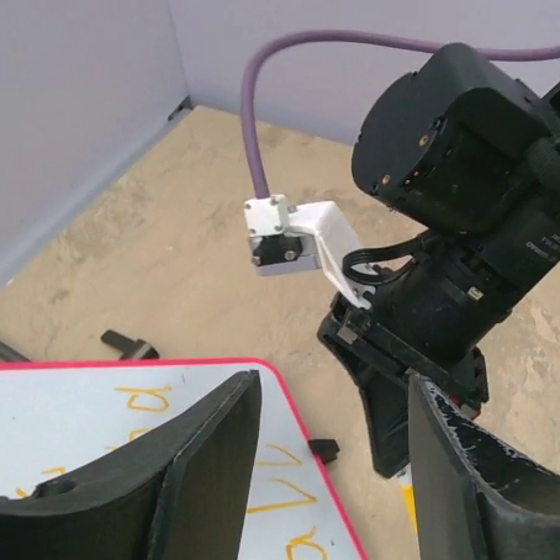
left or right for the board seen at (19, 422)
left
